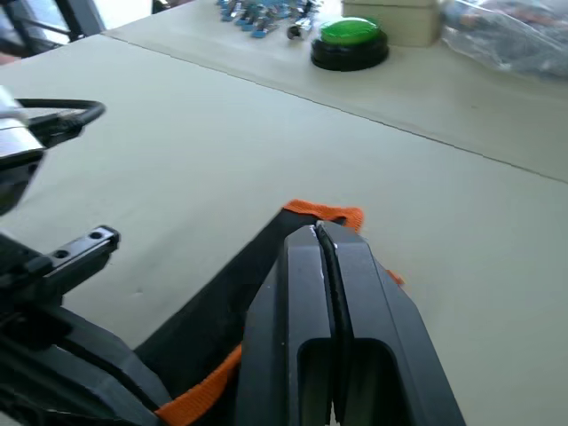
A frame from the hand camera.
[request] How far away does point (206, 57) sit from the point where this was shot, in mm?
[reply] around 440 millimetres
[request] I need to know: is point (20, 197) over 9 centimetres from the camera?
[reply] yep
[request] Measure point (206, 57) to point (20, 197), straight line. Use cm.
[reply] around 36.9 centimetres
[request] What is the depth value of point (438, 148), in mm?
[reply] around 241 millimetres
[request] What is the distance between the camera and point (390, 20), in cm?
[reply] around 37.4 centimetres
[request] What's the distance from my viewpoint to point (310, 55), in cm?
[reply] around 40.0 centimetres
